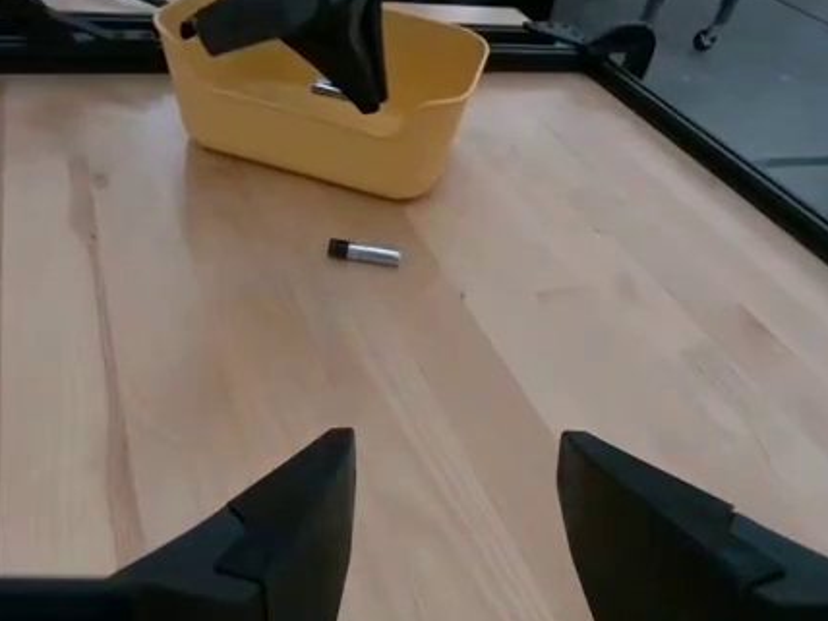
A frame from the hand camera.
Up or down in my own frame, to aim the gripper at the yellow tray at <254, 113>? up
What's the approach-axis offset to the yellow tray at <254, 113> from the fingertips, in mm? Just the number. 314
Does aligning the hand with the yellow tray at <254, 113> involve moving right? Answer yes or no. no
